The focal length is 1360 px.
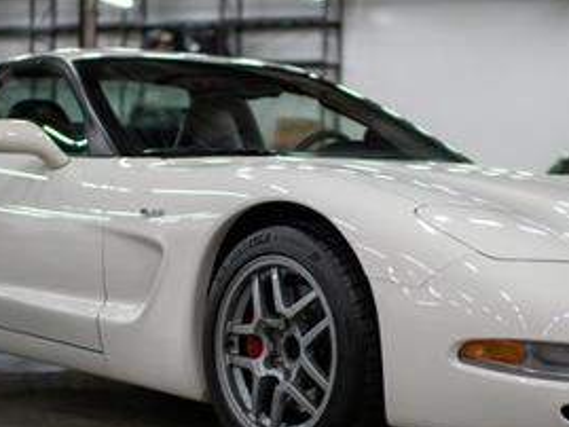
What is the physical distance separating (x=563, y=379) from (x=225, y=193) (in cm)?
110

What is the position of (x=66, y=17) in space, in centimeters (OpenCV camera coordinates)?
(-477, -429, 3016)

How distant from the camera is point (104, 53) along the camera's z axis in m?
4.63

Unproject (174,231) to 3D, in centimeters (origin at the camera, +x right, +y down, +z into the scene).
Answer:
(-30, 5, 377)

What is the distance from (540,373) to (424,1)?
24.3m

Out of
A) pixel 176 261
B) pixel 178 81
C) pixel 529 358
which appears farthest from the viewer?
pixel 178 81

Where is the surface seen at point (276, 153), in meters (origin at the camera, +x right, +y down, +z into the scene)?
(-0.03, -0.19, 4.28)

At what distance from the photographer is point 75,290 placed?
408 cm

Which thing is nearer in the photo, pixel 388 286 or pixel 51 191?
pixel 388 286

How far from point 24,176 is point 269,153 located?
789mm

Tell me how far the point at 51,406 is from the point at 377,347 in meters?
1.65

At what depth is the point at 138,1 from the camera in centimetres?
2982

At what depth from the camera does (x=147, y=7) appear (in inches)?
1169

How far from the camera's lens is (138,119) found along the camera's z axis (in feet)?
14.3

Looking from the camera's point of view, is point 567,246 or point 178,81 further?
point 178,81

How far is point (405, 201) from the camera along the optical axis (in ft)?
11.0

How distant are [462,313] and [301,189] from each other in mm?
610

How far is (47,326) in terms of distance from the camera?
4160 millimetres

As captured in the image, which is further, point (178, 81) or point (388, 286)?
point (178, 81)

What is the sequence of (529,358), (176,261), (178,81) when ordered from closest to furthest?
(529,358)
(176,261)
(178,81)

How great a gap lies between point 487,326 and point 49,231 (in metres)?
1.63

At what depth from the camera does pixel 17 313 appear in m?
4.28

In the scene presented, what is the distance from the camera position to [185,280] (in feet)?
12.2
